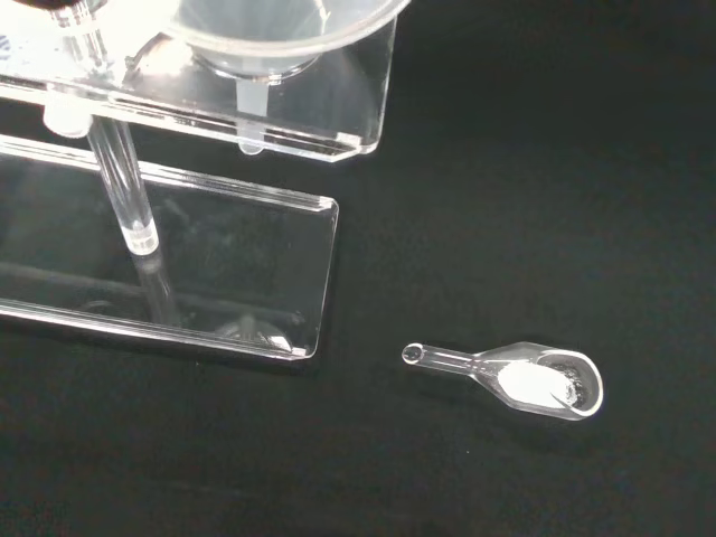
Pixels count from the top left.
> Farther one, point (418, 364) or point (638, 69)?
point (638, 69)
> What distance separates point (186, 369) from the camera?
34.6 cm
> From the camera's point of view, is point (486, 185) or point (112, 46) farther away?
point (486, 185)
